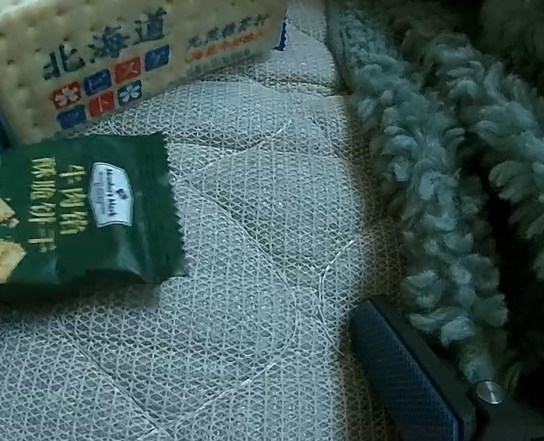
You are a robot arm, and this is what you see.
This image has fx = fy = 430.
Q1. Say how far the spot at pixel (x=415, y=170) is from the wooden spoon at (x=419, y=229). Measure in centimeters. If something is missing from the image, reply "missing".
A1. missing

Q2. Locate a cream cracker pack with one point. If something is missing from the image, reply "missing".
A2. (x=135, y=28)

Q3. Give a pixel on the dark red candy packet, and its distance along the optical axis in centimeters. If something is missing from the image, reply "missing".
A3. missing

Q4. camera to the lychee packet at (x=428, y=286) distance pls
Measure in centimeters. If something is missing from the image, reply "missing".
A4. missing

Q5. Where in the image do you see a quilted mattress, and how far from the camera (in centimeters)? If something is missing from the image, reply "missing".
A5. (x=204, y=382), 9.7 cm

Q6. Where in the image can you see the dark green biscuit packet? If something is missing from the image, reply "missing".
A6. (x=37, y=222)

